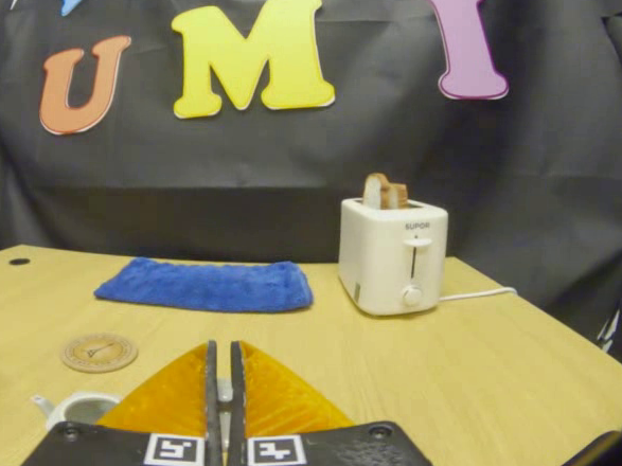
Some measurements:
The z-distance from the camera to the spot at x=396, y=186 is 522 millimeters.
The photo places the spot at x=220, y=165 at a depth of 680 millimeters.
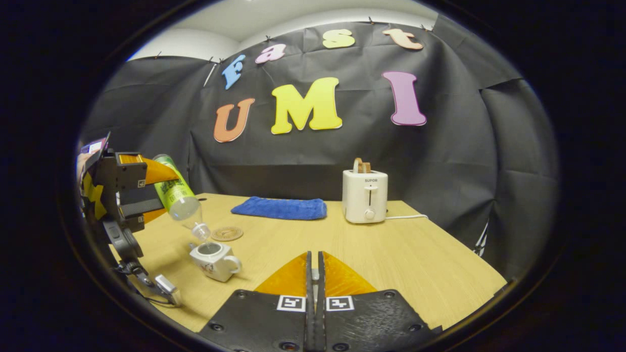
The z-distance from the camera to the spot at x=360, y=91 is 611 millimeters.
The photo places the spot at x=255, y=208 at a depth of 579 millimeters.
